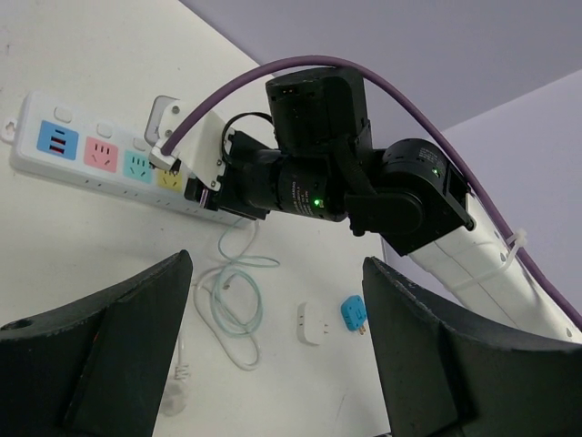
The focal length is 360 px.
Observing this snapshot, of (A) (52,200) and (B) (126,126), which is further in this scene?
(B) (126,126)

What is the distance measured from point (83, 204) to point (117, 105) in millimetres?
144

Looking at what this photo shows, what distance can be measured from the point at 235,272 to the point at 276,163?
252mm

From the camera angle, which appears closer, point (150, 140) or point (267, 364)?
point (150, 140)

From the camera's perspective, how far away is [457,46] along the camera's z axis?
70.0cm

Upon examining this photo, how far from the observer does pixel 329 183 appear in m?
0.28

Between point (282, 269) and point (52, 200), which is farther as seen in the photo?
point (282, 269)

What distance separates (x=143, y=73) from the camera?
1.611 ft

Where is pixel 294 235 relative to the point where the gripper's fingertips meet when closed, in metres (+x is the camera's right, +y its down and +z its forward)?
(0.014, 0.009, 0.497)

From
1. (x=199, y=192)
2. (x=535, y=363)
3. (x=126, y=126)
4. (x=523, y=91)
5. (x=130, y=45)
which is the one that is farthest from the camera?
(x=523, y=91)

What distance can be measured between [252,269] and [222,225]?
0.08 m

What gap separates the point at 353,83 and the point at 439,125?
30.70 inches

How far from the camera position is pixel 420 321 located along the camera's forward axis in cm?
8.5

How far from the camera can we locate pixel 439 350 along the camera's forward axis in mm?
74

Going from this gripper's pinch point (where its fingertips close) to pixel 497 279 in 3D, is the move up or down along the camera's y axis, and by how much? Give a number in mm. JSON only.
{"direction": "down", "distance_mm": 27}

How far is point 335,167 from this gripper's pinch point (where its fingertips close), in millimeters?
142

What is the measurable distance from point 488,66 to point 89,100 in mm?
763

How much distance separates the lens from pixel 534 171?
78.4 centimetres

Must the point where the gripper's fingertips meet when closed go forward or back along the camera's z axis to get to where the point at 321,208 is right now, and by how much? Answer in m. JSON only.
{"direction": "forward", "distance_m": 0.137}

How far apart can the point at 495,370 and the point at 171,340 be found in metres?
0.11

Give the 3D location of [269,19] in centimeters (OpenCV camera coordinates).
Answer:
(-3.6, -35.9, 63.0)

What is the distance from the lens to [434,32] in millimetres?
667

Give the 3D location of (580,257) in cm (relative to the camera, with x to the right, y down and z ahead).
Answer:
(57.0, 7.1, 68.9)

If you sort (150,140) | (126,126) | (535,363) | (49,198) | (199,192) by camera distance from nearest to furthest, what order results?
(535,363)
(150,140)
(199,192)
(49,198)
(126,126)

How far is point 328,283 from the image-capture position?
685mm

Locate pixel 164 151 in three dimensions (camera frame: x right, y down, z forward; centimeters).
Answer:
(-9.5, -5.2, 26.8)

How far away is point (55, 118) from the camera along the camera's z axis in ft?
1.16
